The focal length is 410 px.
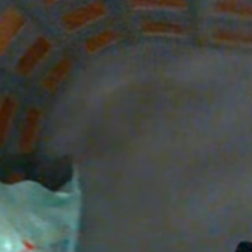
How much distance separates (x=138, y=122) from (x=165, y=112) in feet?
0.042

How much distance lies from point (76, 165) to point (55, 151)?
0.041 feet

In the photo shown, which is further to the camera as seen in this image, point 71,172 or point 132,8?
point 71,172

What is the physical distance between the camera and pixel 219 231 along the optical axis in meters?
0.184

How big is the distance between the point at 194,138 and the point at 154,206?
1.39 inches

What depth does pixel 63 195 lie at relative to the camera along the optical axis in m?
0.183

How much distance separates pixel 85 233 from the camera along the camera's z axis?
0.636ft

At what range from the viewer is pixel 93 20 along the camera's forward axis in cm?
16.6

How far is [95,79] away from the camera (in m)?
0.198

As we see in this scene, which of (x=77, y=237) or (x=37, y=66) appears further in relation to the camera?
(x=77, y=237)

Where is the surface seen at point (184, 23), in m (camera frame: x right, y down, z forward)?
(0.022, -0.041, 0.170)

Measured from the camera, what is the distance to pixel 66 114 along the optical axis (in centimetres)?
19.9

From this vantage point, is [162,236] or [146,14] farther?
[162,236]

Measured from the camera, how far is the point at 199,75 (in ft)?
0.634

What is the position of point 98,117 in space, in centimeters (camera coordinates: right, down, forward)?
(-1.4, -0.4, 20.0)

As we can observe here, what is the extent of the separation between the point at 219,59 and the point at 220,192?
0.057 metres

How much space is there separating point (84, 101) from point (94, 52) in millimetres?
26

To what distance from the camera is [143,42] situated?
0.617 ft

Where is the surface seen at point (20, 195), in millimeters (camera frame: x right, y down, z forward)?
(-44, 29, 167)

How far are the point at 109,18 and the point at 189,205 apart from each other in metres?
0.088

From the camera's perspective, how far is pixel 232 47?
18.2 cm
